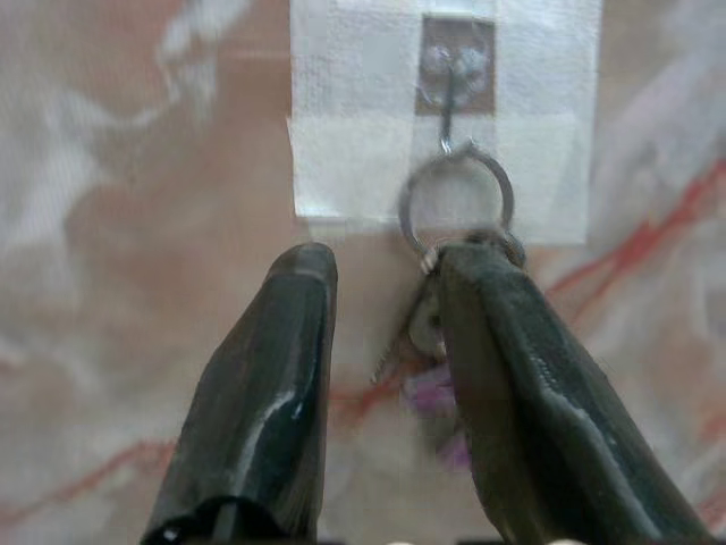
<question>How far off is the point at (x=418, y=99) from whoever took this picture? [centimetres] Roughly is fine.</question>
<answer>12 centimetres</answer>
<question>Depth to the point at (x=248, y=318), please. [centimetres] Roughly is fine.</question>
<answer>8 centimetres</answer>
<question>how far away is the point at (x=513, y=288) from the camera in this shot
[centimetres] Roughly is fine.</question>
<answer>7 centimetres</answer>
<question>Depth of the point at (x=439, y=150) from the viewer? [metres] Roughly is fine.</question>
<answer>0.12 metres</answer>
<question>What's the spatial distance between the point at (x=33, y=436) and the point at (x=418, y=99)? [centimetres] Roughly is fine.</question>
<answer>14 centimetres</answer>
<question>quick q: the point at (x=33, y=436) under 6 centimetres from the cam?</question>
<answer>no</answer>
